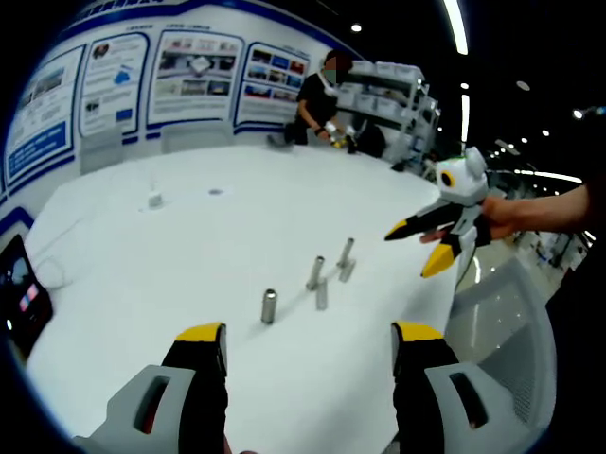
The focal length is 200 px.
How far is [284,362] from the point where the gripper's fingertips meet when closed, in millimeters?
116

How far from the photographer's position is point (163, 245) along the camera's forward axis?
0.290m

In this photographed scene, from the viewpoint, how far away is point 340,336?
22.9cm

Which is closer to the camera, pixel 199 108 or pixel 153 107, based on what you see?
pixel 153 107

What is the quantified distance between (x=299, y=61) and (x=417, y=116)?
1.828 m

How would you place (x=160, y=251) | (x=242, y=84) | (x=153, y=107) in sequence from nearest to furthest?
(x=160, y=251), (x=153, y=107), (x=242, y=84)

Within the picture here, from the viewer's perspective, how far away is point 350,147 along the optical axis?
154.6cm

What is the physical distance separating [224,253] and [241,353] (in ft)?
0.568

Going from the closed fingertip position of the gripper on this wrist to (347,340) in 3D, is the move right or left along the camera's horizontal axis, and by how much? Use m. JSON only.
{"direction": "right", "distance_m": 0.050}

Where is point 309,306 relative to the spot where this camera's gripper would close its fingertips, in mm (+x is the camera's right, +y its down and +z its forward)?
(1, 45, 147)

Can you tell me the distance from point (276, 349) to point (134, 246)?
0.994ft

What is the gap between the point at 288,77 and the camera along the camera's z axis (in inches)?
79.43

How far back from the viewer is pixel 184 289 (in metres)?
0.234

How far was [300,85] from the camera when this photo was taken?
7.287ft

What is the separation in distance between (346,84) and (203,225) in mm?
3123

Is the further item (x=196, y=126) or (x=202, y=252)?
(x=196, y=126)

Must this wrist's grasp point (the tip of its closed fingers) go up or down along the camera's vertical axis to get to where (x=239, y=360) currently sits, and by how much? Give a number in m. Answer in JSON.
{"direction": "down", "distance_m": 0.082}

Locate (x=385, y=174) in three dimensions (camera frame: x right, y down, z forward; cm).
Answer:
(49.7, -35.5, 114.9)

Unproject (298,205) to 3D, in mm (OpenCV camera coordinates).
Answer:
(-19, -67, 518)

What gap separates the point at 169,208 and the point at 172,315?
0.953 ft

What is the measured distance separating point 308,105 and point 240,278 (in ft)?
4.729

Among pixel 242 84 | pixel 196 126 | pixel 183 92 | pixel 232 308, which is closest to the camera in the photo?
pixel 232 308

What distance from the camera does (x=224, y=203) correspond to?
17.81 inches

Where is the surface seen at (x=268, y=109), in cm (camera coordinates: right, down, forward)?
(-47.0, -152.8, 215.1)

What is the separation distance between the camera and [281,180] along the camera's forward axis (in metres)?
0.657

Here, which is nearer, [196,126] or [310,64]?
[196,126]

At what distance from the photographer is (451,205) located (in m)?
0.249
